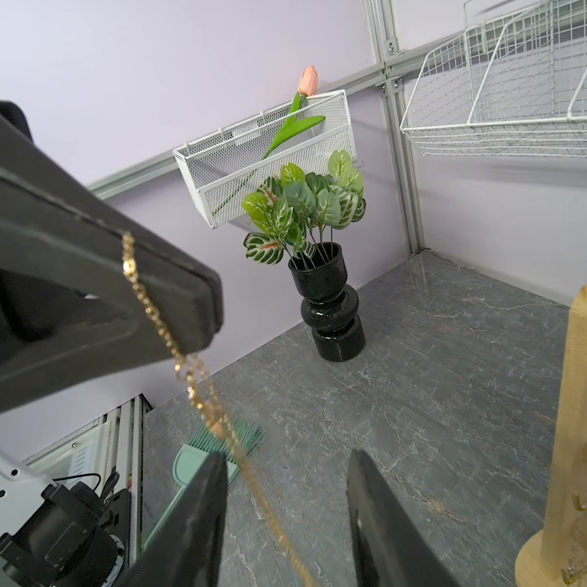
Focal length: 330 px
I need the distance between the fingertips and the potted plant @ <306, 203>.
42.8 cm.
